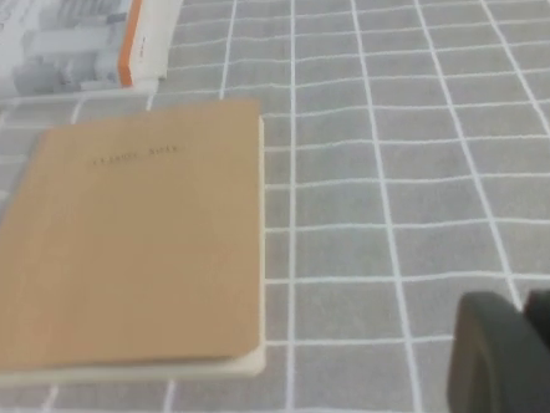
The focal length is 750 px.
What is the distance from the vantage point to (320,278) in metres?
0.35

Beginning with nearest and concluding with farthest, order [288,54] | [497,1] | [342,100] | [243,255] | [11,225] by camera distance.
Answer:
[243,255] < [11,225] < [342,100] < [288,54] < [497,1]

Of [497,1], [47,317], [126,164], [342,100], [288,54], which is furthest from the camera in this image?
[497,1]

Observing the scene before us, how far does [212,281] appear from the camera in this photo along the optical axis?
13.16 inches

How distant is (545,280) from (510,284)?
1.5cm

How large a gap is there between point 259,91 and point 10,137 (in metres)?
0.17

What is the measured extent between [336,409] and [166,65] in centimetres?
32.7

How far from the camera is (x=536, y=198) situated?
389 mm

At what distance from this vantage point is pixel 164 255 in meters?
0.35

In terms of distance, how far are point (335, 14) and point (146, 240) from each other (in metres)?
0.31

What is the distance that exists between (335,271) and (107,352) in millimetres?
112

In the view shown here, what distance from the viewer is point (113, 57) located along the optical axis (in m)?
0.52

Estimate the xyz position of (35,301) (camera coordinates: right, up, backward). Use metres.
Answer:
(-0.109, -0.043, -0.336)

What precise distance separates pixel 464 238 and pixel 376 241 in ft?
0.14

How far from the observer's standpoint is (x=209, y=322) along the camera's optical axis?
314 mm

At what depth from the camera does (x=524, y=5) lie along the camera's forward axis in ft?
1.92

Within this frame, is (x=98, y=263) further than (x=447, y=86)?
No

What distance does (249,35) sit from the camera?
580mm

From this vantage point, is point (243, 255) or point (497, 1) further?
point (497, 1)

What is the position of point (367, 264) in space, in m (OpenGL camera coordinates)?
(0.043, -0.027, -0.357)

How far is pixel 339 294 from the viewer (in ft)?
1.12

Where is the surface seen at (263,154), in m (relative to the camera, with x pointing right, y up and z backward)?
(-0.007, 0.030, -0.440)

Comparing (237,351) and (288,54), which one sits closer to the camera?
(237,351)
